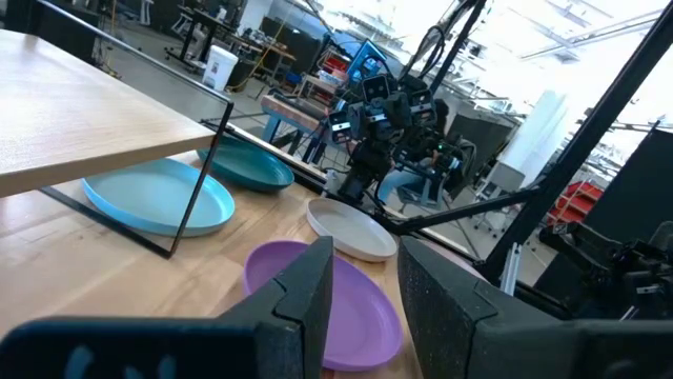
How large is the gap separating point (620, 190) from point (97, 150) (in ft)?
4.848

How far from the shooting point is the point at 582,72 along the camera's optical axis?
415.3cm

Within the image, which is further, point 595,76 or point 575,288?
point 595,76

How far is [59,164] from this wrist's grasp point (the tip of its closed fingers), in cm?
15.8

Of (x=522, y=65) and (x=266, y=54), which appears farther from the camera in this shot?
(x=266, y=54)

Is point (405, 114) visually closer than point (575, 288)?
Yes

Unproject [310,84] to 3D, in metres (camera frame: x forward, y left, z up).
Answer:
(2.460, 0.203, 0.779)

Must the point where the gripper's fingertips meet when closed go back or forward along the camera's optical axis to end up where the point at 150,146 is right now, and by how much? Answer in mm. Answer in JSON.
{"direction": "forward", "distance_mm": 119}

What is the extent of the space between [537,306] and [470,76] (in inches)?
179.25

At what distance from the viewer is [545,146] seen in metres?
4.270

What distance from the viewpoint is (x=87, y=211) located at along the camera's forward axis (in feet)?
1.189

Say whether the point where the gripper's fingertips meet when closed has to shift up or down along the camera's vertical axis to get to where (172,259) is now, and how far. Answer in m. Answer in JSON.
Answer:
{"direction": "down", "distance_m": 0.052}

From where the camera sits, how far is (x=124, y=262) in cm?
32.6

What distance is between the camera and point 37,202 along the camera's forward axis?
34.2cm

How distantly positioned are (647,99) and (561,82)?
113.4cm

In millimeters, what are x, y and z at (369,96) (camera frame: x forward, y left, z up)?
(613, -55, 173)

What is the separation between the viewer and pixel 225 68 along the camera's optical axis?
501.4 cm

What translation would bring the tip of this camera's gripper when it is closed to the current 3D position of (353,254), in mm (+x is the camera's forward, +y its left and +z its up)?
(454, -15, -82)

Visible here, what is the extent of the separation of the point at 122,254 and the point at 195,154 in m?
0.340

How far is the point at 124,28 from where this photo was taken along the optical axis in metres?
4.916

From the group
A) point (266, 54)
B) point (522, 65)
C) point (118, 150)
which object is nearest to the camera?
point (118, 150)

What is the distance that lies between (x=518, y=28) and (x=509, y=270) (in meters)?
4.743

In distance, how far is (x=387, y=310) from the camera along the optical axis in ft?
1.404

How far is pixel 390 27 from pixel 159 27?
345.7cm

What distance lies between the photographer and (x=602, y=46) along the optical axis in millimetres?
3963

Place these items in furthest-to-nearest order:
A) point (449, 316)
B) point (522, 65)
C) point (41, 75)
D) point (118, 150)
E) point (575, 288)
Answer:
point (522, 65), point (575, 288), point (41, 75), point (118, 150), point (449, 316)

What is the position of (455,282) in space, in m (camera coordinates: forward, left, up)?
(0.074, -0.025, -0.020)
